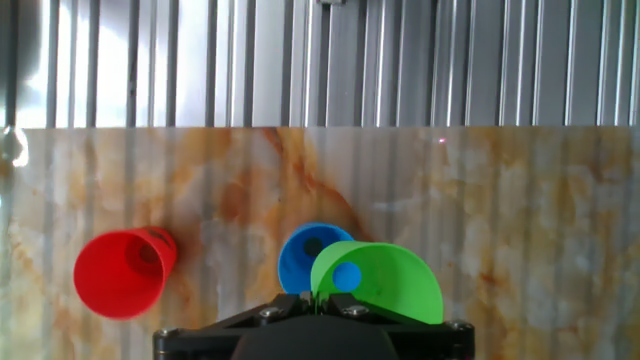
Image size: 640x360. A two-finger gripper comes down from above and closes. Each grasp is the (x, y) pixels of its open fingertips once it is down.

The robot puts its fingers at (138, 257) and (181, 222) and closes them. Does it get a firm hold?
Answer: Yes

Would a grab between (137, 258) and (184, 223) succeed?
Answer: Yes

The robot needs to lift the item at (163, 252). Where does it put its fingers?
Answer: [[148, 249], [171, 230]]

